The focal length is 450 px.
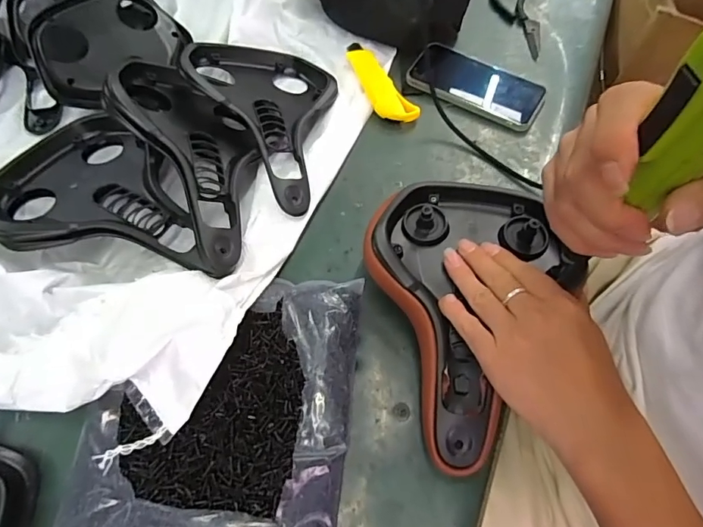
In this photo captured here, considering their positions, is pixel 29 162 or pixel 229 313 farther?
pixel 29 162

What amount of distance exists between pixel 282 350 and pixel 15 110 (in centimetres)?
44.0

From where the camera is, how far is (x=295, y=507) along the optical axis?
32.6 centimetres

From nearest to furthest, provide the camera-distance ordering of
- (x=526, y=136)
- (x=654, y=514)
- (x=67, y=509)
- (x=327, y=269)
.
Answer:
(x=654, y=514)
(x=67, y=509)
(x=327, y=269)
(x=526, y=136)

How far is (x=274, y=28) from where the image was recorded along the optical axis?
1.940 feet

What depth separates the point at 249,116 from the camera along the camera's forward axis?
0.475m

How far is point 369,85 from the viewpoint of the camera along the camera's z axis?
21.61 inches

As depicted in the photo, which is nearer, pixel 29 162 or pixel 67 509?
pixel 67 509

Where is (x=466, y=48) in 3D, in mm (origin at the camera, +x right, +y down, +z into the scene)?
(153, -286, 593)

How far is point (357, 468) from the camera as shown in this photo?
371mm

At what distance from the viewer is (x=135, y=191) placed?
17.66 inches

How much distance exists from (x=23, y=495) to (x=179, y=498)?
134 mm

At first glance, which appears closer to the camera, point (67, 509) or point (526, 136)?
point (67, 509)

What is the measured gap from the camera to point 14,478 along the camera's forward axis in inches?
14.25

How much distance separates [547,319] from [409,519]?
7.48 inches

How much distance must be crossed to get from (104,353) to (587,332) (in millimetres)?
364

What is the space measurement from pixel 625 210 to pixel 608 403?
14.3 cm

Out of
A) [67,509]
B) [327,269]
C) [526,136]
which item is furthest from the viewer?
[526,136]

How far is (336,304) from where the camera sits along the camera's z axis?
1.356 ft

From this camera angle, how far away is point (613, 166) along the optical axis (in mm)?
222

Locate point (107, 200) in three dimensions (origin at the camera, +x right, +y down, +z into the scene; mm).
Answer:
(-240, -62, 445)

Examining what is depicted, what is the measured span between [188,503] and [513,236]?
13.61 inches

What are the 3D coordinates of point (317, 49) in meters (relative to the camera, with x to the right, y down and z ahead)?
(-0.043, -0.279, 0.585)
